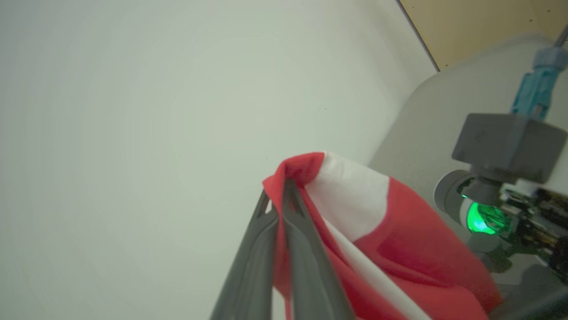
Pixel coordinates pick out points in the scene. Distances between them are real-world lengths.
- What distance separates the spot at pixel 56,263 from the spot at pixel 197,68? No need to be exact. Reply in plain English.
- The distance is about 45 centimeters.
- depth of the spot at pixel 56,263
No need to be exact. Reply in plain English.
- About 32 centimeters from the camera.
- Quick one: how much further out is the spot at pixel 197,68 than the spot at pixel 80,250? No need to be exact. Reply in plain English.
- It's 18 centimeters deeper.
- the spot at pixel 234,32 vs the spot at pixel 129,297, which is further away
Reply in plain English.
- The spot at pixel 234,32 sits farther back.
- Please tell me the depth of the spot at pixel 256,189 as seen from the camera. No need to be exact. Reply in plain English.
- That's 54 centimeters.
